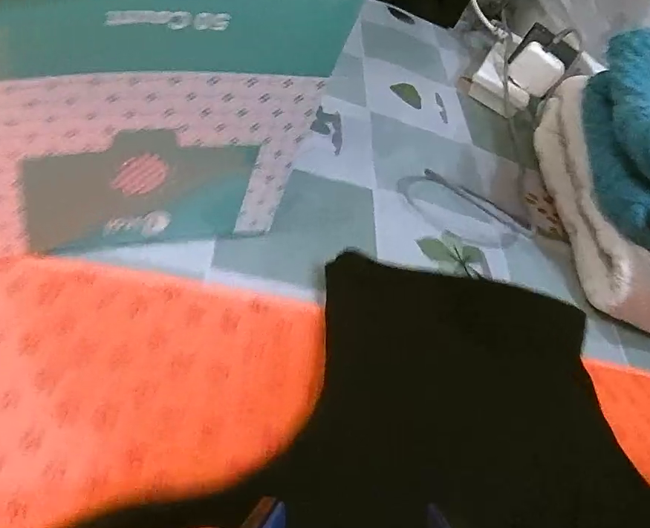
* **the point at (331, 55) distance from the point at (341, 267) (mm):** 116
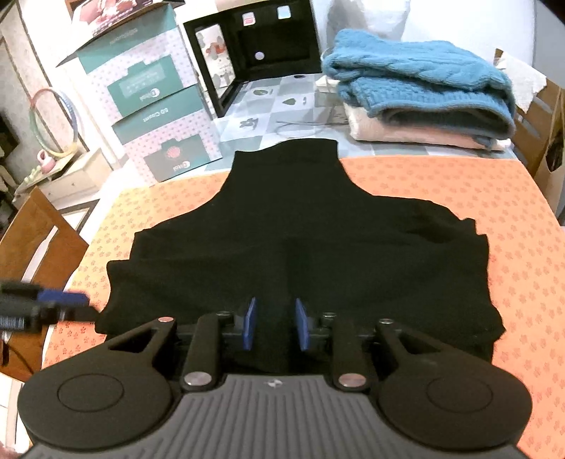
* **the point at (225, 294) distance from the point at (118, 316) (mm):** 141
